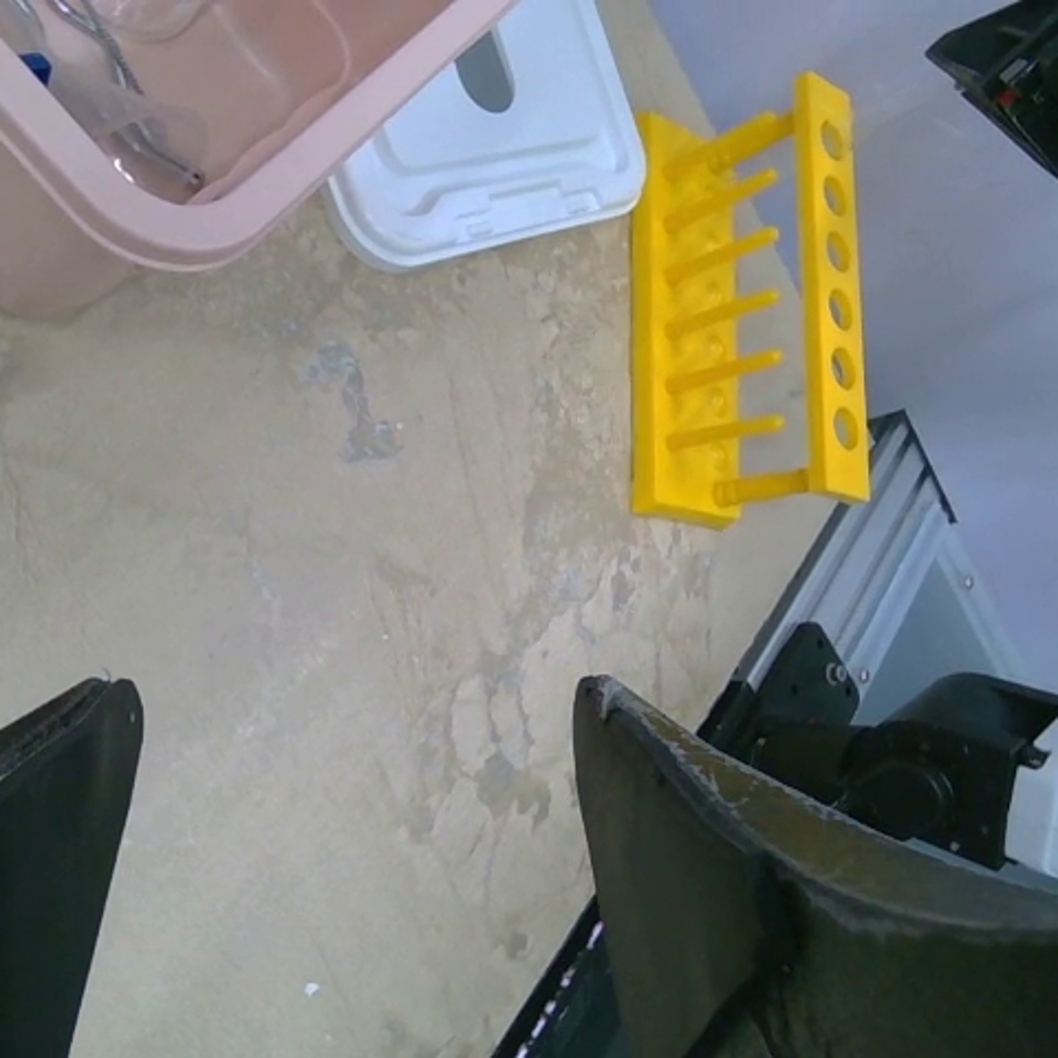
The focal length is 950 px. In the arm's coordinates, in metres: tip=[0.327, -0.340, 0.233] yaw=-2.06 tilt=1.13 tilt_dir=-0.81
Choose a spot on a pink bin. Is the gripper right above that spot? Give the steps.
Pink bin: at (294, 71)
Going straight down, the gripper lands at: (24, 711)
Error right in the image ≈ 0.082 m
Error up in the image ≈ 0.268 m
Image right, in the arm's axes = (cos(yaw), sin(yaw)) = (cos(-2.06), sin(-2.06)) = (-0.470, -0.883)
Image up, in the arm's axes = (-sin(yaw), cos(yaw)) = (0.883, -0.470)
Move = error right × image right + error up × image up = 0.082 × (-0.470, -0.883) + 0.268 × (0.883, -0.470) = (0.198, -0.198) m
Goal = tip + move = (0.327, -0.340) + (0.198, -0.198) = (0.525, -0.538) m
Distance to move = √(0.198² + (-0.198)²) = 0.280 m
Lined up (within 0.02 m)? 0.280 ≥ 0.02, so no
